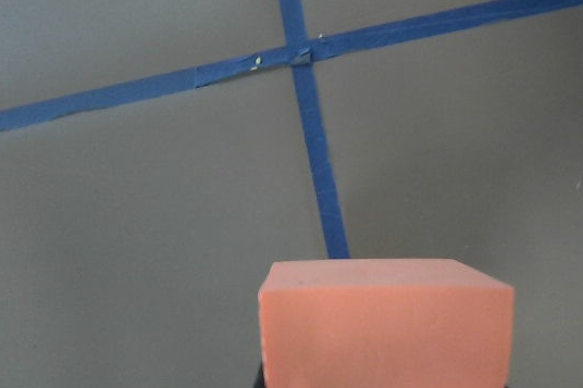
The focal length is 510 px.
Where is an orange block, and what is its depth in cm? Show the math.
Pixel: (385, 351)
Edge pixels: (263, 361), (508, 361)
Size in the image = 508 - 263 = 245 px
True size ≈ 5.8 cm
Depth = focal length × true size / size in the image = 510 × 5.8 / 245 = 12.1 cm
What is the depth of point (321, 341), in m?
0.118
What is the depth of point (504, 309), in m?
0.119
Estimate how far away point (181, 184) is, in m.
0.238
